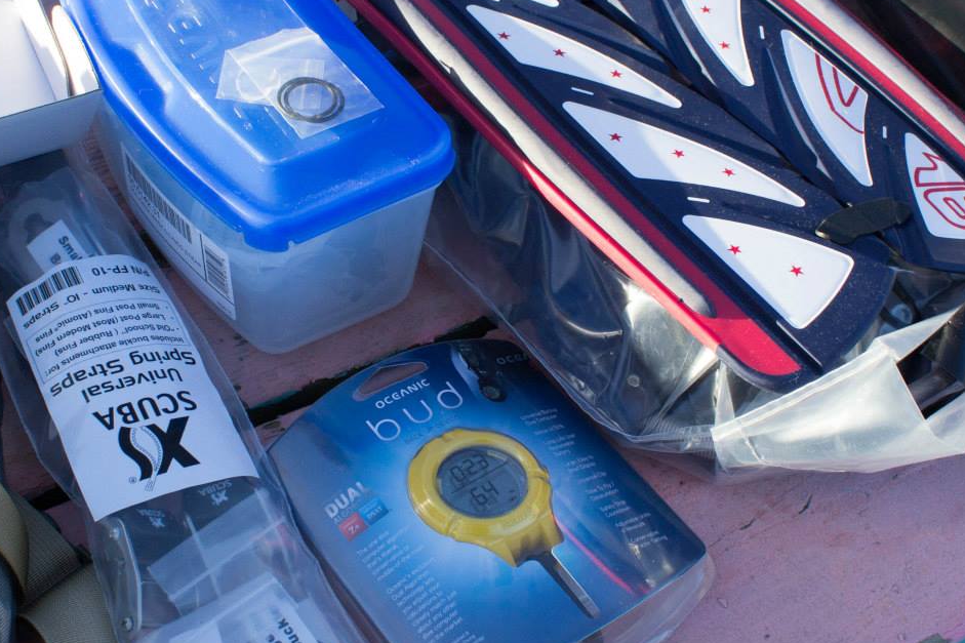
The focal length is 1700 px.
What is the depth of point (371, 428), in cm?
73.6
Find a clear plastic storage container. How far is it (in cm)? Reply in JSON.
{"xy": [252, 117], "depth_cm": 73.7}
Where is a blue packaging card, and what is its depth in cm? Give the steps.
Position in the image: (473, 514)
Opposite edges: (296, 422), (641, 602)
Size in pixels = sqrt((641 - 296)^2 + (602 - 422)^2) = 389 px
Physical size: about 16.4 cm
Distance from the camera = focal length * physical size / size in pixels = 1700 * 16.4 / 389 = 71.7 cm
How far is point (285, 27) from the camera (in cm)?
78.1
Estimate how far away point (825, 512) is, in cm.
76.2
